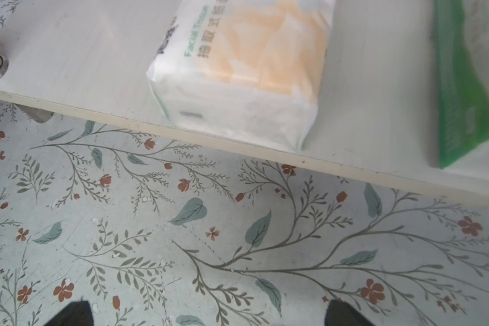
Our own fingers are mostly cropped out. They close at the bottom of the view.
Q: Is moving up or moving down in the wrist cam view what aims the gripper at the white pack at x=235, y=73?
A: From the wrist cam's viewpoint, getting the tool on the white pack at x=235, y=73 means going up.
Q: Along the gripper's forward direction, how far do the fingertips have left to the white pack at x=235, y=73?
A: The remaining forward travel before the fingers are even with the white pack at x=235, y=73 is 64 mm.
